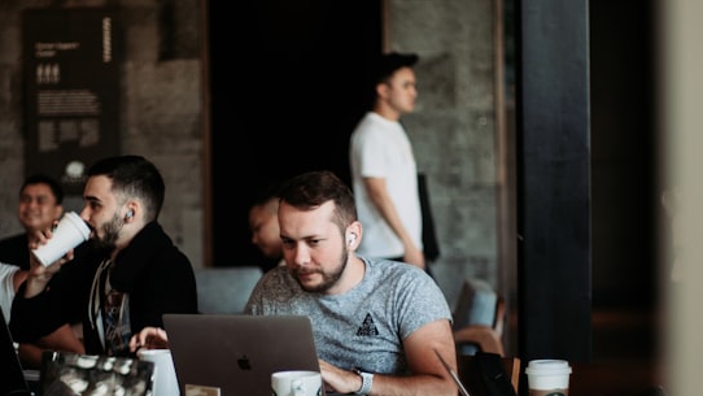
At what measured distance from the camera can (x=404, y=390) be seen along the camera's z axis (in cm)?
331

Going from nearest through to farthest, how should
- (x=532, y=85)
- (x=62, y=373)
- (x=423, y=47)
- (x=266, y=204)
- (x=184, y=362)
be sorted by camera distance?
(x=62, y=373), (x=184, y=362), (x=532, y=85), (x=266, y=204), (x=423, y=47)

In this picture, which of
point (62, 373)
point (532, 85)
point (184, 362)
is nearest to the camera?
point (62, 373)

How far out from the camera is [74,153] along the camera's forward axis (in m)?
8.32

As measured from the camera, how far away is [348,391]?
319 cm

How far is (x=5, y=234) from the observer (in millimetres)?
8449

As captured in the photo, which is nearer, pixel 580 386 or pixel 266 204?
pixel 580 386

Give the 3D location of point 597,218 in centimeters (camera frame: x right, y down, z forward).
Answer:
(245, 21, 1268)

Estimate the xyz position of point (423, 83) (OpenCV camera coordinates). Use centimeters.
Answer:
(46, -74, 823)

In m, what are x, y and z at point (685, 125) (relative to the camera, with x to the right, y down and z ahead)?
(0.19, -0.04, 0.71)

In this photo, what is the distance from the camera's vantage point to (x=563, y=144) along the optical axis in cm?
379

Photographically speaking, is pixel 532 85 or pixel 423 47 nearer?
pixel 532 85

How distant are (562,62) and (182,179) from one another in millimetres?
4892

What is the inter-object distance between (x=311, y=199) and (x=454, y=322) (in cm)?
302

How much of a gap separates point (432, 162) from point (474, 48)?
2.57 ft

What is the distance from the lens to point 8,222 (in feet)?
27.6

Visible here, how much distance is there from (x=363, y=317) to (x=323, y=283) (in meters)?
0.15

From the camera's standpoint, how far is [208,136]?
27.3 ft

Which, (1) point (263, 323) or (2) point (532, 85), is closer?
(1) point (263, 323)

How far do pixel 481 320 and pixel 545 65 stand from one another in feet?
8.66

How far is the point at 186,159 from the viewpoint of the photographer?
8.34 meters

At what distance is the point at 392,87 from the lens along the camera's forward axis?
6.57m

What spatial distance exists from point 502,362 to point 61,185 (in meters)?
5.41
